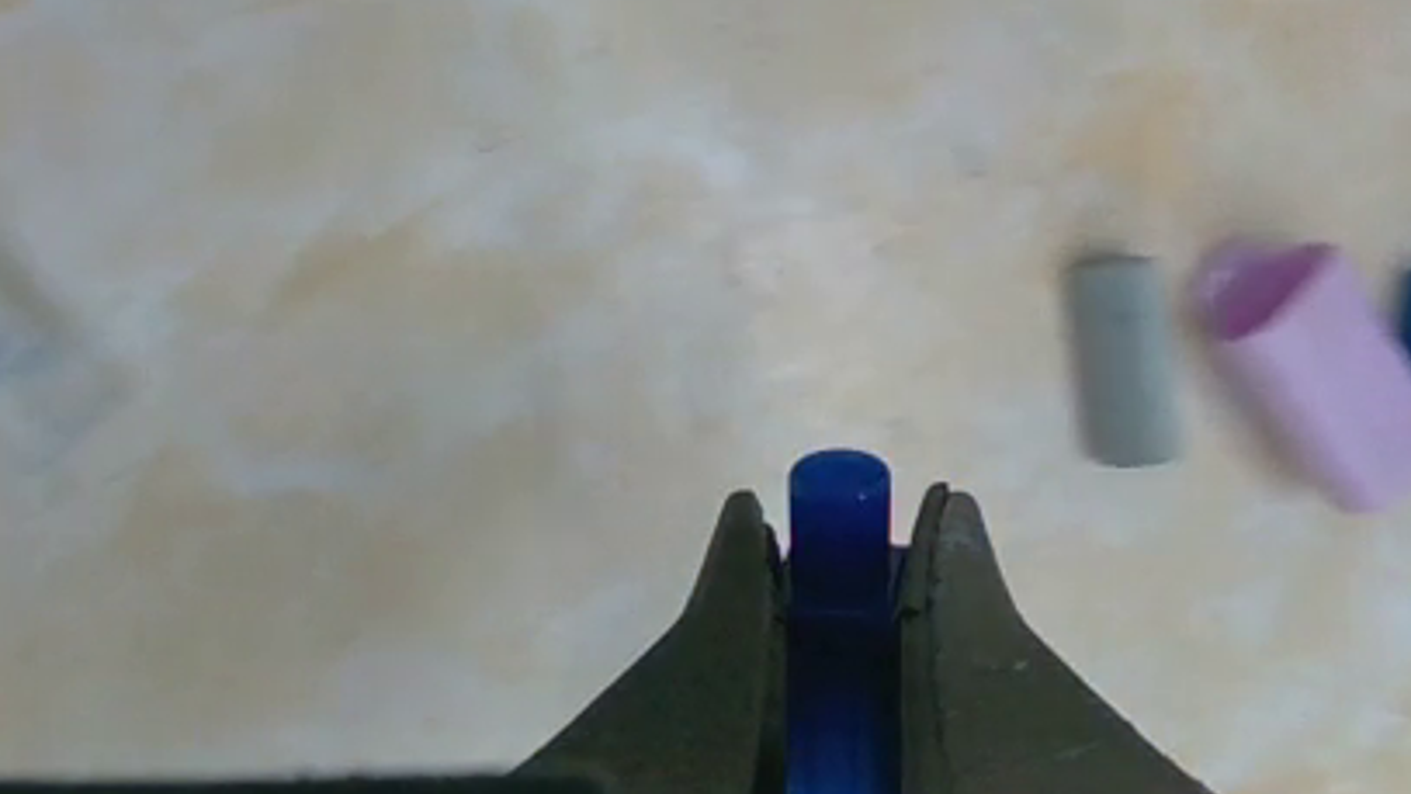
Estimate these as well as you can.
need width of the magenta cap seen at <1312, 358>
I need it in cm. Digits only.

2.4

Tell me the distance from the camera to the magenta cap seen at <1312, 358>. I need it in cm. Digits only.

22.4

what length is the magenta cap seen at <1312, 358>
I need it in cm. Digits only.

4.7

